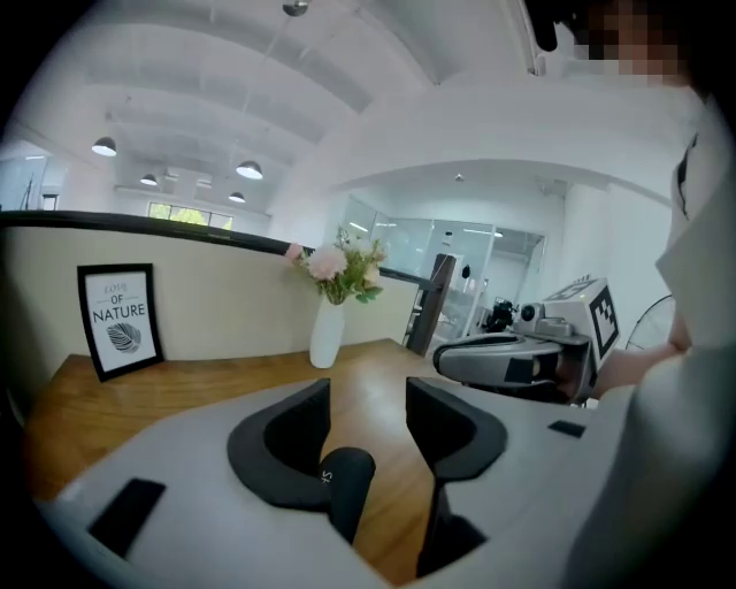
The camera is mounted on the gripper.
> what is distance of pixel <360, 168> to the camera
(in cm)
About 217.8 cm
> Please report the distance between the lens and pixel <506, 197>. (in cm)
About 227.7 cm
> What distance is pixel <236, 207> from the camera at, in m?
About 3.757 m
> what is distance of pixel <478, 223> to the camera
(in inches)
About 106.9 in
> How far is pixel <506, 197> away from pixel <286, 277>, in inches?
About 139.8 in
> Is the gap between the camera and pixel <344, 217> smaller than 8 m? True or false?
True
